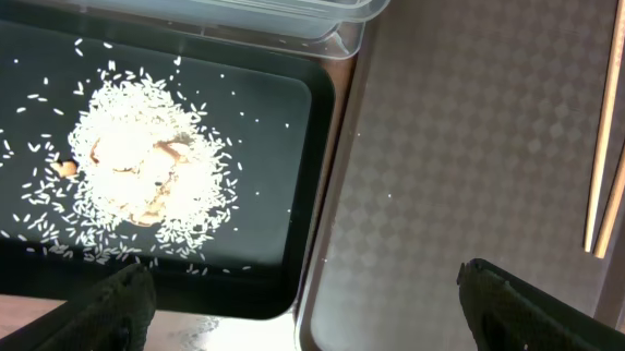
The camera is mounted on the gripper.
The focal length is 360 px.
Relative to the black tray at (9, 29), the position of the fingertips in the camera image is lower.
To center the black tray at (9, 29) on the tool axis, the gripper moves 0.206 meters left and 0.043 meters up.
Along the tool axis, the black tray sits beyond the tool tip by 0.188 meters.
